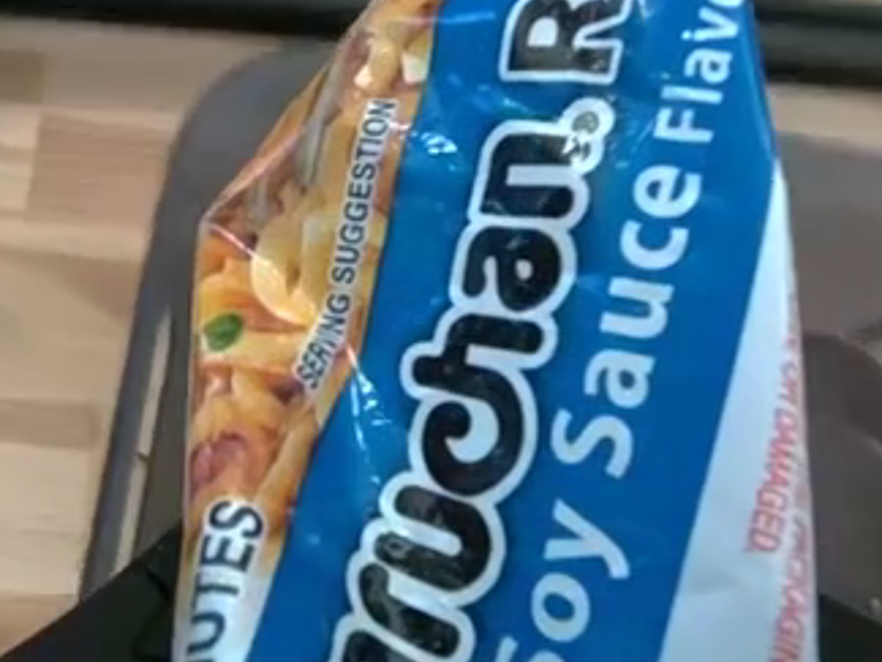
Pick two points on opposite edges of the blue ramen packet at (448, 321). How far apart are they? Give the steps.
Physical size ≈ 4.9 cm
Endpoints: (194, 321), (798, 321)
Size in pixels = 798 - 194 = 604 px
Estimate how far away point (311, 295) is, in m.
0.073
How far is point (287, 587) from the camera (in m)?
0.063
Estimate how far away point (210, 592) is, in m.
0.067
